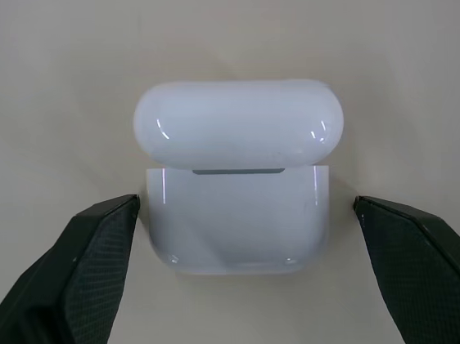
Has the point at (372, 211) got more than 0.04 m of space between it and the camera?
Yes

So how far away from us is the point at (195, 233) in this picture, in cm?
8.6 cm

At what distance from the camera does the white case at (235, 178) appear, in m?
0.087 m

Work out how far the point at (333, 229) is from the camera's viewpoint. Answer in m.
0.099 m

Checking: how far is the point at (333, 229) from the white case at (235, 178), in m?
0.036 m

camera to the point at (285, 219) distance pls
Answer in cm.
8.6 cm

